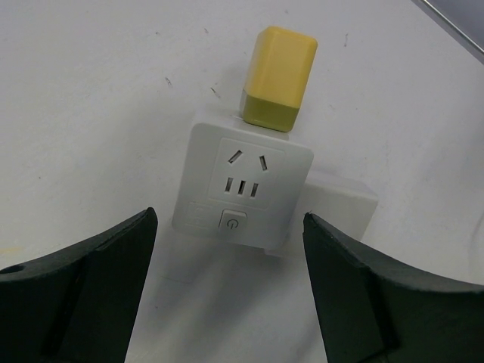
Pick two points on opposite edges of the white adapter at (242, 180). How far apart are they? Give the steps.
True span: about 5.6 cm
Edge pixels: (184, 168), (299, 192)
Apparent span = sqrt((299 - 184)^2 + (192 - 168)^2) = 117 px
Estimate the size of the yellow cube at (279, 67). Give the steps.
True span: about 4.4 cm
Edge pixels: (263, 126), (290, 31)
Apparent span = sqrt((290 - 263)^2 + (126 - 31)^2) = 99 px
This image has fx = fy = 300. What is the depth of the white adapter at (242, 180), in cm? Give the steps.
Distance from the camera = focal length * true span / apparent span = 300 * 5.6 / 117 = 14.4 cm
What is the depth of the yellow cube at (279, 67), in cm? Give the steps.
Distance from the camera = focal length * true span / apparent span = 300 * 4.4 / 99 = 13.3 cm
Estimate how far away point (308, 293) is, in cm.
20.1
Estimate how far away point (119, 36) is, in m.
0.230
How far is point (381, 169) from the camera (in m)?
0.249
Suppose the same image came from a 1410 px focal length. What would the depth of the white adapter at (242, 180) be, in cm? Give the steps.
Distance from the camera = focal length * true span / apparent span = 1410 * 5.6 / 117 = 67.5 cm
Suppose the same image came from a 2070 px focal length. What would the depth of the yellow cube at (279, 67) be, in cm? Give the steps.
Distance from the camera = focal length * true span / apparent span = 2070 * 4.4 / 99 = 92.0 cm
